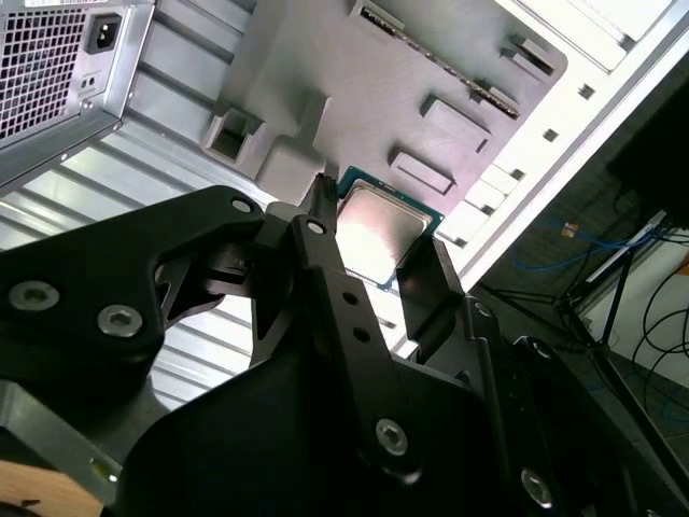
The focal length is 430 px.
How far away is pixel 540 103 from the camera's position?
1.102 feet

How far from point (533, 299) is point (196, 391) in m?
1.226

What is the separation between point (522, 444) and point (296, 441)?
0.137 feet

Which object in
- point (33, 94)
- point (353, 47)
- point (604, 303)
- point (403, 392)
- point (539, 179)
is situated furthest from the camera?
point (604, 303)

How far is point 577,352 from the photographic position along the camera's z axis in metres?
1.530

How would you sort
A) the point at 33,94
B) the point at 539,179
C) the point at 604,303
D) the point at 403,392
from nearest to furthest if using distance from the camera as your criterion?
the point at 403,392
the point at 33,94
the point at 539,179
the point at 604,303

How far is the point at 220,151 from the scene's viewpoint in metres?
0.319

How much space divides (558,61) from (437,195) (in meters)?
0.132

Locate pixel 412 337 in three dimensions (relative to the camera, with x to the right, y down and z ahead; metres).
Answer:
(0.023, 0.028, 0.144)

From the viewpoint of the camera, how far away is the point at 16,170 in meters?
0.237

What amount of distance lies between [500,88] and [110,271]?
1.068 feet

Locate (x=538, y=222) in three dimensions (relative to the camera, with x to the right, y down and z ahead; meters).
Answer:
(0.616, -0.103, 1.340)

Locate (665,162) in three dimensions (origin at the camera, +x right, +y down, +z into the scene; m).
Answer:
(0.872, -0.252, 1.140)

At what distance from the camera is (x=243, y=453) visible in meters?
0.060

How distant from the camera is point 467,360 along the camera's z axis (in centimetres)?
10.2

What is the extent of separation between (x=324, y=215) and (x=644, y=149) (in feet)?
4.485

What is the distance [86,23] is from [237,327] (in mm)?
310

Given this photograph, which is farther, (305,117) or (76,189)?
(76,189)

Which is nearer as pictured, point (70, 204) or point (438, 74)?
point (438, 74)

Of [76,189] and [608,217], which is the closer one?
[76,189]

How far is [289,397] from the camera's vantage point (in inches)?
2.81

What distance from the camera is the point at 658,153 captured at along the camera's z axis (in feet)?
3.777

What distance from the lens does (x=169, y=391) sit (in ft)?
1.718
